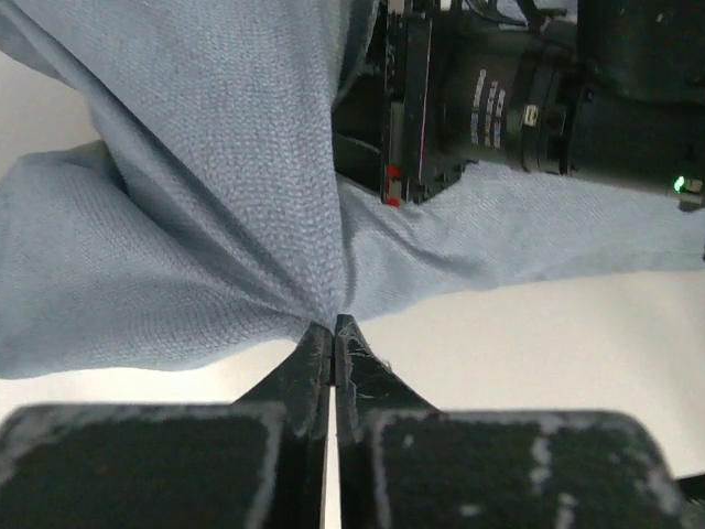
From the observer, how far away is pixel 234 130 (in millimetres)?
184

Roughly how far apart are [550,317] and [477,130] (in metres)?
0.293

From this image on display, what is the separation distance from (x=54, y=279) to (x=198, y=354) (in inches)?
4.17

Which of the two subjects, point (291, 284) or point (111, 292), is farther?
point (111, 292)

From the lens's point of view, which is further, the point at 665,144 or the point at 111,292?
the point at 111,292

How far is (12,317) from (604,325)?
46.7 centimetres

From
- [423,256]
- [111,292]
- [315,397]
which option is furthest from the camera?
[423,256]

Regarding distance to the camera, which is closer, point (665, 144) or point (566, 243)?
point (665, 144)

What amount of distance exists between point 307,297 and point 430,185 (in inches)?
3.89

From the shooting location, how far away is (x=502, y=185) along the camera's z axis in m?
0.294

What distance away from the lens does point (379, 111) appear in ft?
0.789

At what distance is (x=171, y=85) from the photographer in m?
0.192

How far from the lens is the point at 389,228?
0.297 m

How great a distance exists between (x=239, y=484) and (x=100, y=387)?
420 mm

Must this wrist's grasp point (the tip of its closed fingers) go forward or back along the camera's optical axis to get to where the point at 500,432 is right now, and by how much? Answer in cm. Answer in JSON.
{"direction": "back", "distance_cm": 11.6}

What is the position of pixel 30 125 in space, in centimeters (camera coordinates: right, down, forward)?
(-27.7, -12.0, 39.7)

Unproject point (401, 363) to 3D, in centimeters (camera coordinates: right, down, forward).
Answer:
(4.3, 8.7, 42.1)

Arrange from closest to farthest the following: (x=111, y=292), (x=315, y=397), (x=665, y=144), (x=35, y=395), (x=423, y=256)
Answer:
(x=315, y=397) → (x=665, y=144) → (x=111, y=292) → (x=423, y=256) → (x=35, y=395)

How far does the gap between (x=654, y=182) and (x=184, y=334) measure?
0.192 meters

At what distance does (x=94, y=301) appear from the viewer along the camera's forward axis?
22.8cm

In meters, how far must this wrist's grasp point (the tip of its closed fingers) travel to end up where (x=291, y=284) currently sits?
0.029

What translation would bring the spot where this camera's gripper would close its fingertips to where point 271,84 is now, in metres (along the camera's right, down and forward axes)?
(-0.025, -0.087, 0.032)

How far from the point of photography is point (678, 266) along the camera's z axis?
1.498 ft

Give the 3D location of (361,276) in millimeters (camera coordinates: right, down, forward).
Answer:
(6, 7, 310)

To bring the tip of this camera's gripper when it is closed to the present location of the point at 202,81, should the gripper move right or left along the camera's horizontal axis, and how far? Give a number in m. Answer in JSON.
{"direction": "left", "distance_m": 0.055}

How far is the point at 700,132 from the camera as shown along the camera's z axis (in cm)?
15.9

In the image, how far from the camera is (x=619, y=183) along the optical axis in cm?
18.5
